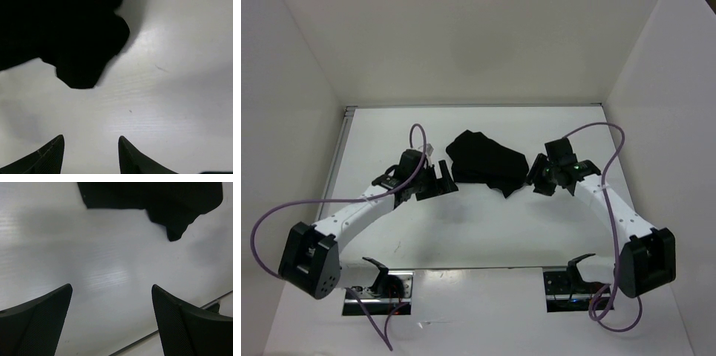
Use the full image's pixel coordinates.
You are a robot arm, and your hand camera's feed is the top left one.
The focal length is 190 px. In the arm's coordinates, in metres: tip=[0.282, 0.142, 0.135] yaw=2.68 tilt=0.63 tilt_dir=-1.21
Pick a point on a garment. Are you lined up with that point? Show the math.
Garment: at (50, 34)
Spot straight below the gripper: (140, 90)
Offset right in the image ≈ -0.127 m
Offset up in the image ≈ 0.067 m
Image right, in the arm's axes = (cos(yaw), sin(yaw)) = (cos(2.68), sin(2.68)) = (-0.895, 0.445)
Image up, in the arm's axes = (-sin(yaw), cos(yaw)) = (-0.445, -0.895)
Move = offset right × image right + offset up × image up = -0.127 × (-0.895, 0.445) + 0.067 × (-0.445, -0.895) = (0.084, -0.116) m
Goal = tip + move = (0.282, 0.142) + (0.084, -0.116) = (0.366, 0.026) m
Length of the move = √(0.084² + (-0.116)²) = 0.143 m
Lined up (within 0.02 m)? 0.143 ≥ 0.02, so no
